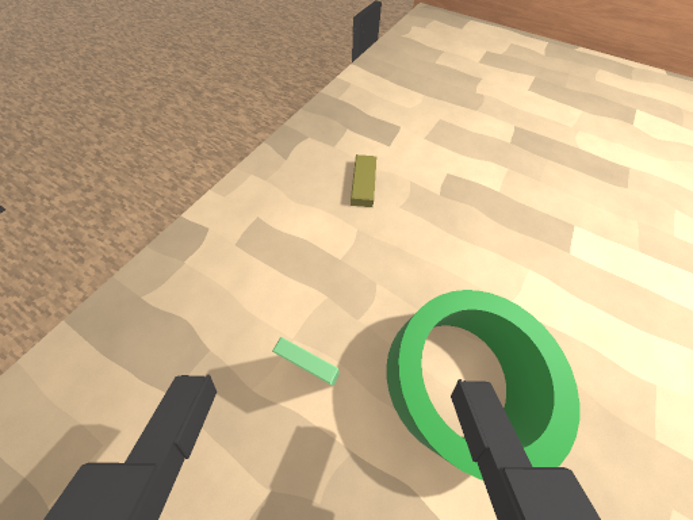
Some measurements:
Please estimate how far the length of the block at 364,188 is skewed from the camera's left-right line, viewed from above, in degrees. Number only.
84
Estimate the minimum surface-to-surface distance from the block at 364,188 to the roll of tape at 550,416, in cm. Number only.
11
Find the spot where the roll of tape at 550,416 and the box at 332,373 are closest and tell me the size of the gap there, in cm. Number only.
4
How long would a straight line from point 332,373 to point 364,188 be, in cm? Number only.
18
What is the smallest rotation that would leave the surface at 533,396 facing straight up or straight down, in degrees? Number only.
90
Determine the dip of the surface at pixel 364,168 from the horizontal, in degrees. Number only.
0
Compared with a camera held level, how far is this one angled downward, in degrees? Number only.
63
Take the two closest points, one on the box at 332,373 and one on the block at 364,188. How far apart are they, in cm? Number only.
15
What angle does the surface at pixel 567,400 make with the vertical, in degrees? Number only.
90
